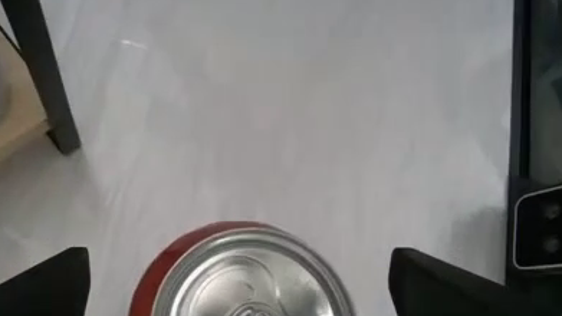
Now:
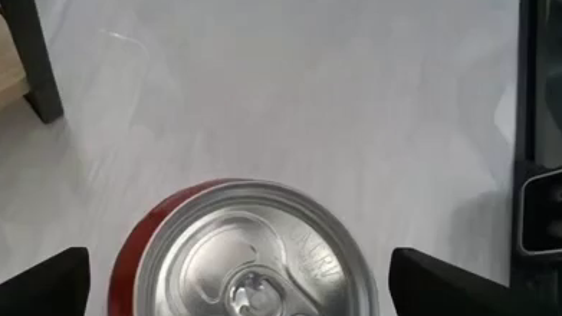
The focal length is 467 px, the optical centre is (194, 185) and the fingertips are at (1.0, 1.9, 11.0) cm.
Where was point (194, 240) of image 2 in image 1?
[201, 280]
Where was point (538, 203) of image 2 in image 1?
[531, 219]
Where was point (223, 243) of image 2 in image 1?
[226, 283]
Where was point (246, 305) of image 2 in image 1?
out of view
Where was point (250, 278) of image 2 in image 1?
[248, 313]
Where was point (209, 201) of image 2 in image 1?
[214, 246]
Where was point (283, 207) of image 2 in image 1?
[280, 250]
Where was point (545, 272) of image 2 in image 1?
[538, 284]
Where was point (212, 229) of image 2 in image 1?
[216, 269]
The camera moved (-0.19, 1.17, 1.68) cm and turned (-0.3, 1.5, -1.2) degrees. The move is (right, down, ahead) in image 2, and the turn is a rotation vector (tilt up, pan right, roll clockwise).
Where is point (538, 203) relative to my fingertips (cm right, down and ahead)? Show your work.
Match in image 1: (531, 219)
Lens distortion: small
With the camera's turn undone = (531, 219) rotated by (0.3, -1.5, 1.2) degrees = (512, 223)
Shift in x = 512 - 538 = -26 px
Pixels from centre = 512 - 194 = 318 px
Depth = (focal length * move right - pixels from centre * move ahead) / shift = (467 * (-0.19) - 318 * 1.68) / (-26) = (-88.73 - 534.24) / (-26) = -622.97 / (-26) = 24.0 cm
Right of the camera: about 17.9 cm
Down from the camera: about 0.9 cm
From the fingertips = (right, down, depth) - fingertips = (17.9, 0.9, 24.0) - (1.0, 1.9, 11.0) = (16.9, -1.0, 13.0) cm
If I closed now, would that point be between the fingertips? no
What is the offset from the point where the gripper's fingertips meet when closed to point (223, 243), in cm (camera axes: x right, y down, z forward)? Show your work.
Match in image 1: (226, 283)
Lens distortion: small
With the camera's turn undone = (226, 283) rotated by (0.3, -1.5, 1.2) degrees = (212, 281)
Shift in y = 281 - 243 = 38 px
Pixels from centre = 281 - 185 = 96 px
Depth = (focal length * move down - pixels from centre * move ahead) / shift = (467 * 1.17 - 96 * 1.68) / 38 = (546.39 - 161.28) / 38 = 385.11 / 38 = 10.1 cm
Right of the camera = (x - centre x) * depth / focal length = (223 - 194) * 10.1 / 467 = 0.6 cm
Down from the camera = (y - centre y) * depth / focal length = (243 - 185) * 10.1 / 467 = 1.3 cm
From the fingertips = (right, down, depth) - fingertips = (0.6, 1.3, 10.1) - (1.0, 1.9, 11.0) = (-0.4, -0.6, -0.9) cm
If I closed now, would that point be between the fingertips? yes
